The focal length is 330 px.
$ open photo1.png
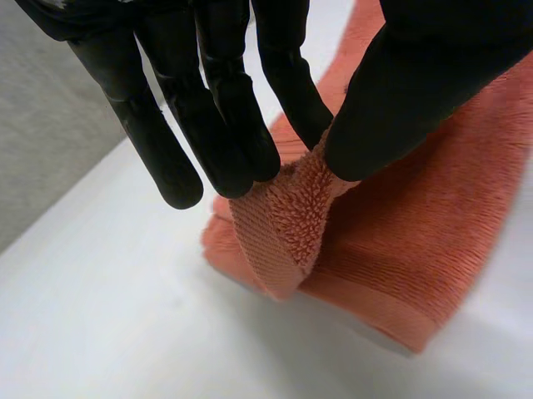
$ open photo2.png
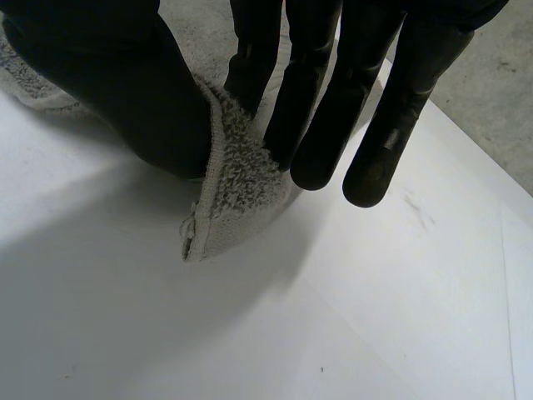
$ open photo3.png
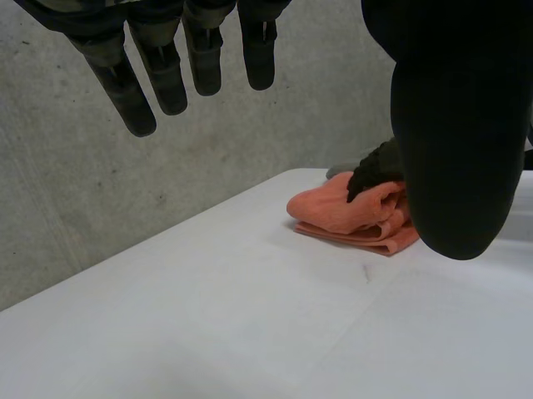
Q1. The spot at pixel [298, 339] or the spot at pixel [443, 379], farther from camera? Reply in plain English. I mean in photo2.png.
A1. Of the spot at pixel [298, 339] and the spot at pixel [443, 379], the camera is farther from the spot at pixel [443, 379].

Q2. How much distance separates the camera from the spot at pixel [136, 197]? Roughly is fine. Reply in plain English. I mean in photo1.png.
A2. The spot at pixel [136, 197] sits 43 centimeters from the camera.

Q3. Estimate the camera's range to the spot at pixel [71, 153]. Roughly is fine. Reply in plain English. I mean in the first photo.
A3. In camera coordinates, the spot at pixel [71, 153] has a depth of 64 centimeters.

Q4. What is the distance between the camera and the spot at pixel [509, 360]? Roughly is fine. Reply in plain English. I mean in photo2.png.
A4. Looking through the camera, the spot at pixel [509, 360] is about 23 centimeters away.

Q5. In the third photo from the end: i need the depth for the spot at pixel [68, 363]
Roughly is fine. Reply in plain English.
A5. Along the camera's viewing axis, the spot at pixel [68, 363] is 27 centimeters out.

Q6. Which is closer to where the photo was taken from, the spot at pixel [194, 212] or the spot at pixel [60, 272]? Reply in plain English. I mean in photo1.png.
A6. Weighing the spot at pixel [194, 212] against the spot at pixel [60, 272] for camera distance, the nearer is the spot at pixel [194, 212].

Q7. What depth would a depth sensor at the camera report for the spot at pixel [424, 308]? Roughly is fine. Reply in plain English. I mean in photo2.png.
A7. The distance from the camera to the spot at pixel [424, 308] comes out to 21 centimeters.

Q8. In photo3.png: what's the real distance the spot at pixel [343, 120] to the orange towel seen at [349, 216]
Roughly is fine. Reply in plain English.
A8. A straight line from the spot at pixel [343, 120] to the orange towel seen at [349, 216] would be 84 centimeters long.

